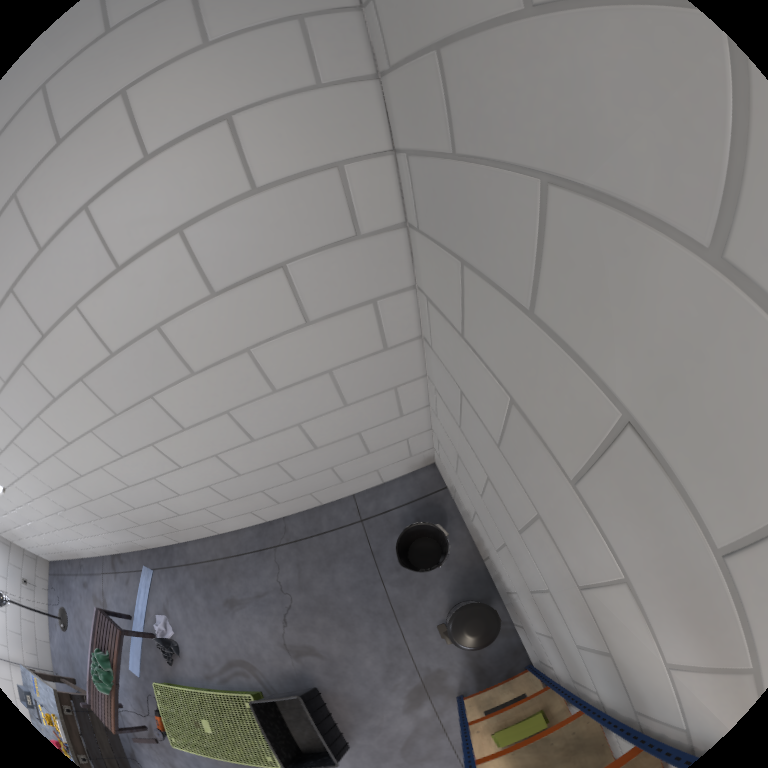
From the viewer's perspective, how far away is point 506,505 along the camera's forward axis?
2.749 ft

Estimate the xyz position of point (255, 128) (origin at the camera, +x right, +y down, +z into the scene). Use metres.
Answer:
(-0.303, -0.602, 0.463)

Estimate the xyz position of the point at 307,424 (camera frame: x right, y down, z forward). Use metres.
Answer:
(-0.335, 0.177, 1.255)

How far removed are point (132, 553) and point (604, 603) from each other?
10.839 feet

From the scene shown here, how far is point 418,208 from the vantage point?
25.99 inches

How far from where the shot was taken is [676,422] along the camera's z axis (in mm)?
205

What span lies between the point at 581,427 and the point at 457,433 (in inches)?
30.09

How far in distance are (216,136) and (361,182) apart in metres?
0.400

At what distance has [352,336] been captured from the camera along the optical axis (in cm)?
100.9

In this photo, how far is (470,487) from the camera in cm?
122.6

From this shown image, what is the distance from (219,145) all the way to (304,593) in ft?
7.060

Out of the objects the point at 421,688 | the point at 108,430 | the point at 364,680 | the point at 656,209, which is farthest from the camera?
the point at 364,680

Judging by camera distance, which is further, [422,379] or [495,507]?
[422,379]

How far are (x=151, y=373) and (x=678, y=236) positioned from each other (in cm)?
125.9

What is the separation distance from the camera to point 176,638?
4.023 ft

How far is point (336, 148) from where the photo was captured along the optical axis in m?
0.566

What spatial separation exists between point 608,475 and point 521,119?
0.508m

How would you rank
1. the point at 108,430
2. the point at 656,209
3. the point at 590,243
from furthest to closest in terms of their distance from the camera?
the point at 108,430 > the point at 590,243 > the point at 656,209

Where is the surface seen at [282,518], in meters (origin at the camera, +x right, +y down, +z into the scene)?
(-0.718, 0.952, 1.857)

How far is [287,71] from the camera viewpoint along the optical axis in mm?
377

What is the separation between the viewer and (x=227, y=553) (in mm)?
1708

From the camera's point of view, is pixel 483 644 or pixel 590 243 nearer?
pixel 590 243
